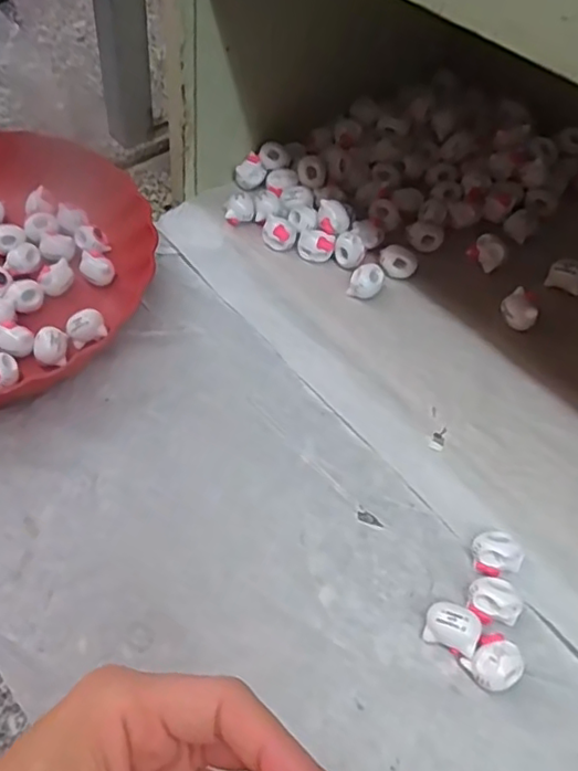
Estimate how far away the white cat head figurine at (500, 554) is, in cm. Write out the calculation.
Edge pixels: (470, 553), (523, 553)
True span ≈ 2.9 cm
Span in pixels = 523 − 470 = 53 px
Focal length ≈ 650 px
Distance from the camera = focal length × true span ÷ span in pixels = 650 × 2.9 ÷ 53 = 35.6 cm
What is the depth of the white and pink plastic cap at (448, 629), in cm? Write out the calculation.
Edge pixels: (425, 615), (481, 636)
True span ≈ 3.0 cm
Span in pixels = √((481 − 425)² + (636 − 615)²) = 60 px
Distance from the camera = focal length × true span ÷ span in pixels = 650 × 3.0 ÷ 60 = 32.5 cm
